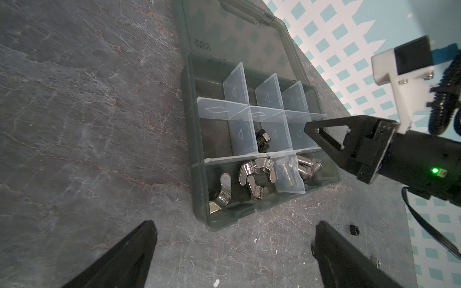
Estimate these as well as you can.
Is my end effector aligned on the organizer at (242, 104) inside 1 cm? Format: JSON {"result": false}
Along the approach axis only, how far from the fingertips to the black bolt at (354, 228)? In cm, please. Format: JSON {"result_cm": 18.8}
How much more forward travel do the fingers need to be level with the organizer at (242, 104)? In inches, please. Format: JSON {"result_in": 5.8}
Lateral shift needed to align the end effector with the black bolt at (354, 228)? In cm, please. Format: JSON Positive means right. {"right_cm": 29.0}
